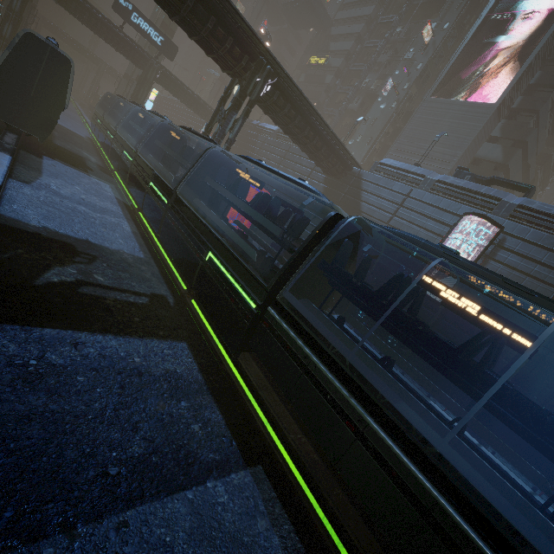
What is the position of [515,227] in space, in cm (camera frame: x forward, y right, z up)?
(1839, 1583, 330)

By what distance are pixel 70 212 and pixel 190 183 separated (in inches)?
220

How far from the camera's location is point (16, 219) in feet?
31.4

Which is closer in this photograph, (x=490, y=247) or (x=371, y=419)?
(x=371, y=419)

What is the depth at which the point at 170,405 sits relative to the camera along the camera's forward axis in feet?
21.2

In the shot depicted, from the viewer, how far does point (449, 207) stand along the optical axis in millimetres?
21344

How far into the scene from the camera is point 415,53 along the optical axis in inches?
1647

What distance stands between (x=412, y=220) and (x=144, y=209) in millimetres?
20050

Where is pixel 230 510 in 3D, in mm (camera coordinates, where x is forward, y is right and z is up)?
(5195, -869, -4375)

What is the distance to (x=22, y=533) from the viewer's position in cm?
349

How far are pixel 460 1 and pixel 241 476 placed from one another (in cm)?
6088

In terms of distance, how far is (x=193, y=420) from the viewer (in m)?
6.49

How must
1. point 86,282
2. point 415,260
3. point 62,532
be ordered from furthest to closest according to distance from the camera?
1. point 415,260
2. point 86,282
3. point 62,532

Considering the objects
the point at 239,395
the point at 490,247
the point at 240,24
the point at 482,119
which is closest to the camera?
the point at 239,395

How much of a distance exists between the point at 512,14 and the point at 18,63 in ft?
196

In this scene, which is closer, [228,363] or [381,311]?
[381,311]

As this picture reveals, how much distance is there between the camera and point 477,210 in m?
20.1

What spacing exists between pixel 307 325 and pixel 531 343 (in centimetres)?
406

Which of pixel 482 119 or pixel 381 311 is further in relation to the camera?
pixel 482 119

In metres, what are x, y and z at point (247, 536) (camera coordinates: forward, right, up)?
(4.97, -0.54, -4.65)

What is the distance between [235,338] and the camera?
7.81 metres

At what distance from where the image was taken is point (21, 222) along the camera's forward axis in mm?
9539

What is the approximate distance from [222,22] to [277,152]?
20956 millimetres
